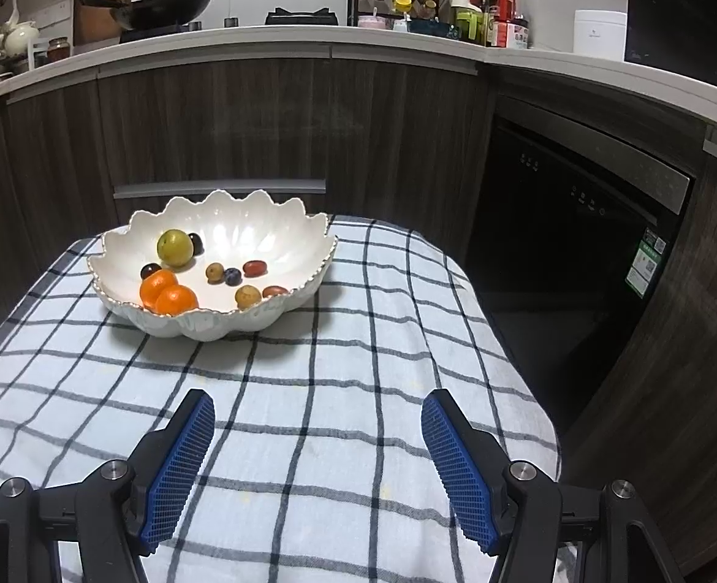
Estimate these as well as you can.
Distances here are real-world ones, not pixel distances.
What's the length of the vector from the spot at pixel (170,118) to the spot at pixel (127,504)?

Estimated: 92.8cm.

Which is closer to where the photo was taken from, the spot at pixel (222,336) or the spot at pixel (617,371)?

The spot at pixel (222,336) sits closer.

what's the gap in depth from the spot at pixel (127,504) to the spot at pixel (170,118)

I'd say 69.8cm.

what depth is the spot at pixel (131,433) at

Depth: 24.9cm.

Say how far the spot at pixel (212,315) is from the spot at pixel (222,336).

That's roughly 4.3cm.

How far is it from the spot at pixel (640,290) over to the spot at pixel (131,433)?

I get 58.8cm.

